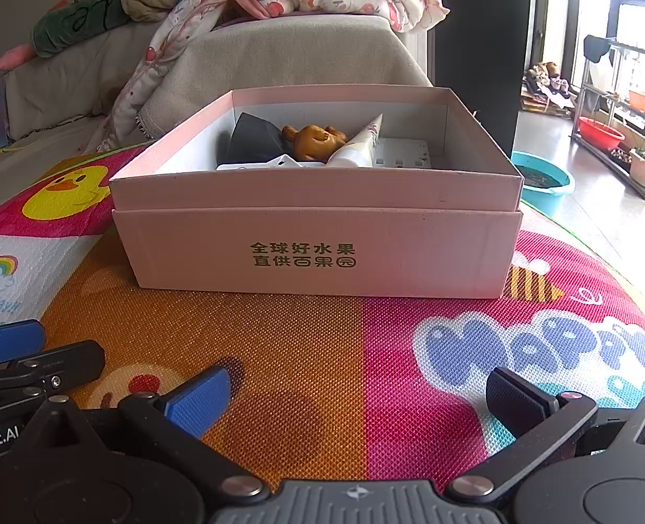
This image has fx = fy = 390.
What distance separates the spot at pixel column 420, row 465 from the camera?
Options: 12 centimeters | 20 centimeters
12 centimeters
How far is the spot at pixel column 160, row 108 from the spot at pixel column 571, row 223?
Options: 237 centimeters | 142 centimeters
142 centimeters
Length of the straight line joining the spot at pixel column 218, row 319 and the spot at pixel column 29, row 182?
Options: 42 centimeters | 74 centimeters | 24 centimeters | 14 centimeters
74 centimeters
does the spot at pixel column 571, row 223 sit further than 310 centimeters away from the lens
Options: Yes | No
No
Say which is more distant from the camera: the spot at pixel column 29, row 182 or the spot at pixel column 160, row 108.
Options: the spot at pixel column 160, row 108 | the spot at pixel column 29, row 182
the spot at pixel column 29, row 182
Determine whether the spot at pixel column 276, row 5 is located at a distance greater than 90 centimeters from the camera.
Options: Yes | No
No
